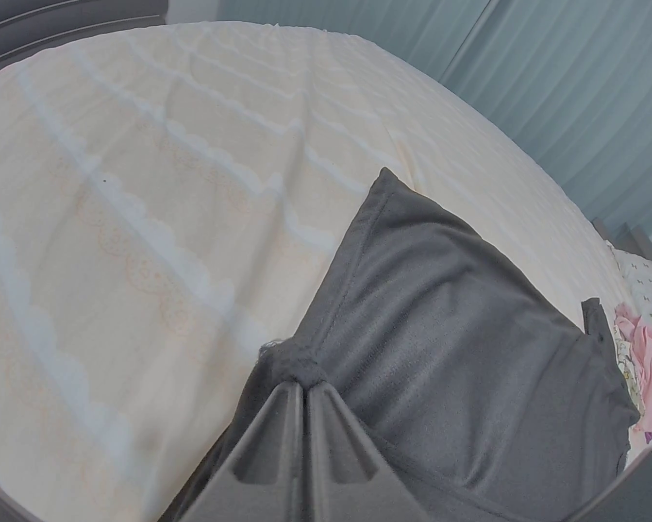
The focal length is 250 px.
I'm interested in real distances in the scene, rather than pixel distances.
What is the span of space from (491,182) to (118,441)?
1.717 feet

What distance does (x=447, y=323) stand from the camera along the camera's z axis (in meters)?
0.156

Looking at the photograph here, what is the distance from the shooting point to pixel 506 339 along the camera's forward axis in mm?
174

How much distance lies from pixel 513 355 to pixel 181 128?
1.061ft

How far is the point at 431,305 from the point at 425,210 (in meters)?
0.085

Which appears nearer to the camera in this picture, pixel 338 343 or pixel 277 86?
pixel 338 343

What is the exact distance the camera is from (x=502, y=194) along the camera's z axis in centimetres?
37.9

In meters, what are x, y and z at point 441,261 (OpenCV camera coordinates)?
(0.088, 0.000, 0.185)

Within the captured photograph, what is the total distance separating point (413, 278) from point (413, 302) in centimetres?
1.8

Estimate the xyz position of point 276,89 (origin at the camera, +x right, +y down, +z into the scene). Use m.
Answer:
(-0.057, -0.210, 0.266)

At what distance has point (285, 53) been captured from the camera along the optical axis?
361 mm

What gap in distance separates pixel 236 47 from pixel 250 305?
1.371ft

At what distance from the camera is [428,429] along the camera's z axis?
114mm

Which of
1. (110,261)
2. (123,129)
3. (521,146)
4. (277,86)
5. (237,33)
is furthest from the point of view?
(521,146)

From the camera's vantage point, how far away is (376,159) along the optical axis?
0.812 feet

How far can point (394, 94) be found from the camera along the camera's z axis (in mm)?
451

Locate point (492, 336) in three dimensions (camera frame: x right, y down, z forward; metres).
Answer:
(0.125, 0.056, 0.168)

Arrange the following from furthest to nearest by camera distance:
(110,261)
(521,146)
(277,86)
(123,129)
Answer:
(521,146) → (277,86) → (123,129) → (110,261)

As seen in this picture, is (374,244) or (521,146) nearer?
(374,244)

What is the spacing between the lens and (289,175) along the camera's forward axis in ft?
0.588

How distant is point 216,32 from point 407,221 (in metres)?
0.465

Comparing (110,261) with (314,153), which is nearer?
(110,261)

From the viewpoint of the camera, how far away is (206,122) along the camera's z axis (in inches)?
7.33
